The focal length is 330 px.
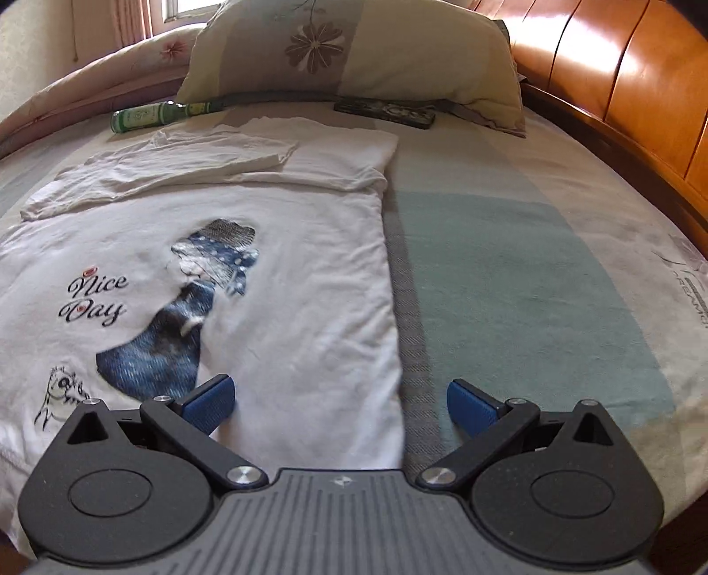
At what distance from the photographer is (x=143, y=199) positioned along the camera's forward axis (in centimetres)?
28.0

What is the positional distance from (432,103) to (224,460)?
2.054ft

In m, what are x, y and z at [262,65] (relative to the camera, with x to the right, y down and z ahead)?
(-0.147, -0.434, 0.473)

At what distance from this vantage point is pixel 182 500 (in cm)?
4.5

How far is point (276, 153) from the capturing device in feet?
1.07

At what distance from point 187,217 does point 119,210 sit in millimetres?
102

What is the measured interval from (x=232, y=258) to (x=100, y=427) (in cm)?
16.1

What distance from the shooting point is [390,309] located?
0.19 metres

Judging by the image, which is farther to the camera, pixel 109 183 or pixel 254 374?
pixel 109 183

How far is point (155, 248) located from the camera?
0.721ft

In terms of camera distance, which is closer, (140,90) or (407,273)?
(407,273)

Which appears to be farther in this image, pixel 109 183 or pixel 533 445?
pixel 109 183

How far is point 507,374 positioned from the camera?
0.16 m

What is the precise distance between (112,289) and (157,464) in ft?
0.63

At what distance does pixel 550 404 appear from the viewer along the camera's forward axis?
0.14 metres

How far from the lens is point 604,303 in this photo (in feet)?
0.62

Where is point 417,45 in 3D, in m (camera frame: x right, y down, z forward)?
(0.129, -0.451, 0.433)

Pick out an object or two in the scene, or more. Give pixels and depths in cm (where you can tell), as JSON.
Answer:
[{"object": "flowered pillow", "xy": [354, 52], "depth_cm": 44.9}, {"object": "dark flat box", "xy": [383, 112], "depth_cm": 46.4}, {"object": "wooden headboard", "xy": [619, 87]}]
